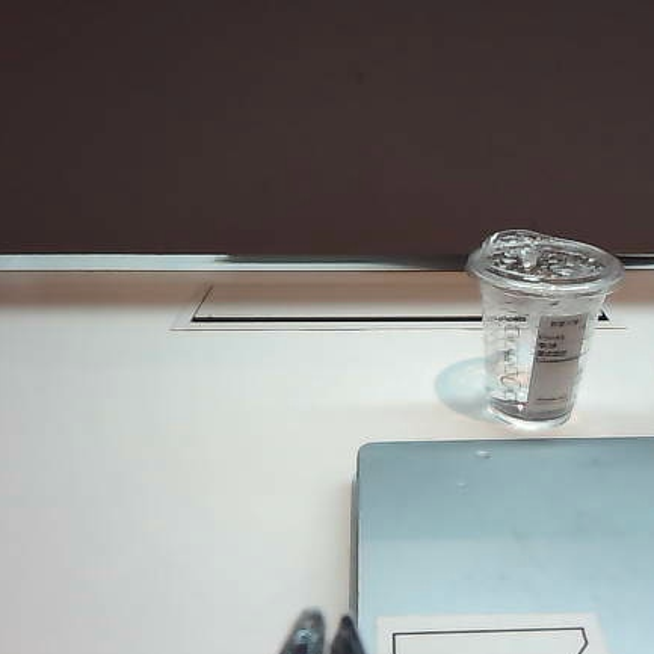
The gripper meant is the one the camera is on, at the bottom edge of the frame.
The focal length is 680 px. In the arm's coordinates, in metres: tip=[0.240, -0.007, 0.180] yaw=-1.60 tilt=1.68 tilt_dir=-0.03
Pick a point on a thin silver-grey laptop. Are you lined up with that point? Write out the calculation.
Thin silver-grey laptop: pixel (626, 574)
Where the gripper would land if lowered straight down: below the picture
Error right in the picture ≈ 0.108 m
Error up in the picture ≈ 0.174 m
Picture right, in the arm's axes = (cos(yaw), sin(yaw)) = (cos(-1.60), sin(-1.60)) = (-0.029, -1.000)
Picture up, in the arm's axes = (-sin(yaw), cos(yaw)) = (1.000, -0.029)
Move = error right * picture right + error up * picture up = 0.108 * (-0.029, -1.000) + 0.174 * (1.000, -0.029) = (0.171, -0.113) m
New position = tip + move = (0.240, -0.007) + (0.171, -0.113) = (0.411, -0.120) m
Length of the move = sqrt(0.171^2 + (-0.113)^2) = 0.205 m
Lined up (within 0.02 m)? 0.205 >= 0.02, so no
